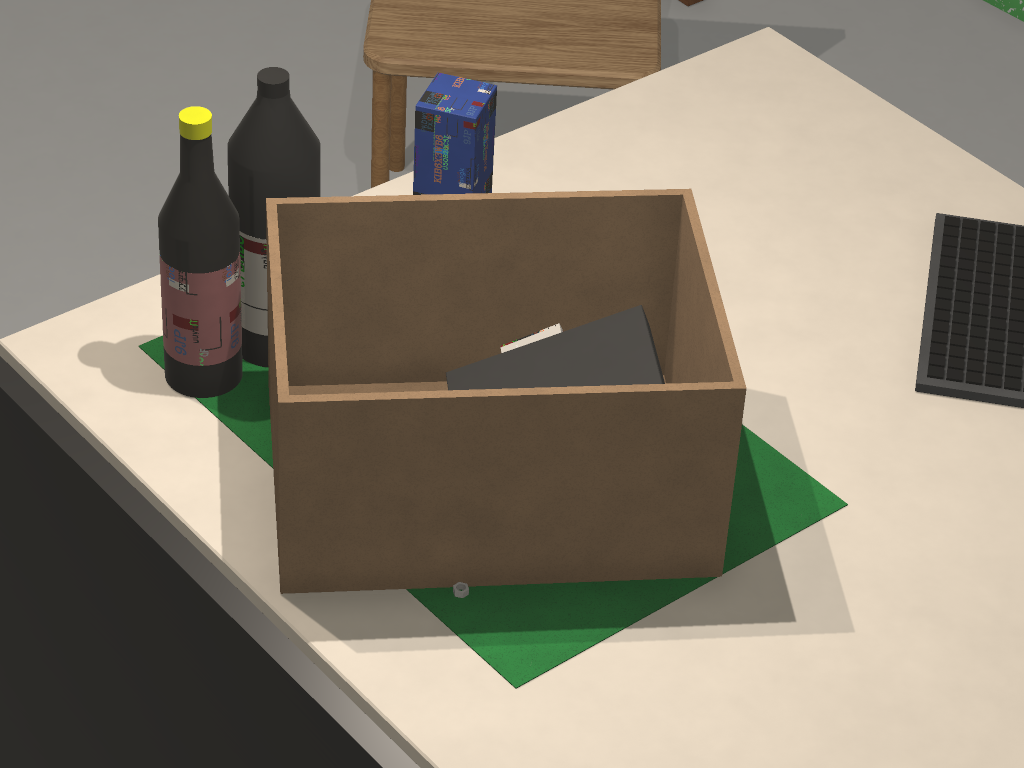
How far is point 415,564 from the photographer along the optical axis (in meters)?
2.375

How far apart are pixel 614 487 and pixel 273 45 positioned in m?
2.591

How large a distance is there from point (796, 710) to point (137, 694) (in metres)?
0.579

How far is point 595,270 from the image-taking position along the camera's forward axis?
255.5cm

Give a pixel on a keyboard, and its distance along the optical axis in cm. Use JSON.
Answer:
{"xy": [974, 312], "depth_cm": 272.9}

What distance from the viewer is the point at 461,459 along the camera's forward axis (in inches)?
90.67

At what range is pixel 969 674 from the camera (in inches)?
92.22

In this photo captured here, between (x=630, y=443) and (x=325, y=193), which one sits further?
(x=325, y=193)

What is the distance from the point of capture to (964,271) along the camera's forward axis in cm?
278.4

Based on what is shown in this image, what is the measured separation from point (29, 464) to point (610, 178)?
3.289 ft

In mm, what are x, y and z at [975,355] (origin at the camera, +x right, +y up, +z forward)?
(464, 29, 2673)

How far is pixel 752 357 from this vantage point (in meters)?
2.681

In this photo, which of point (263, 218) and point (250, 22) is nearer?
point (263, 218)

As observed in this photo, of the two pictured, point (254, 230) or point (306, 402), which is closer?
point (306, 402)

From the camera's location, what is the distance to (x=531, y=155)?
294.6 centimetres

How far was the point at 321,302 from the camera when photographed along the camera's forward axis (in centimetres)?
254.4

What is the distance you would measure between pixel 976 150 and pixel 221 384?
7.689 feet

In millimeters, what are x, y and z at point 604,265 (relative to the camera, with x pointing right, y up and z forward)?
(88, 113, 2552)
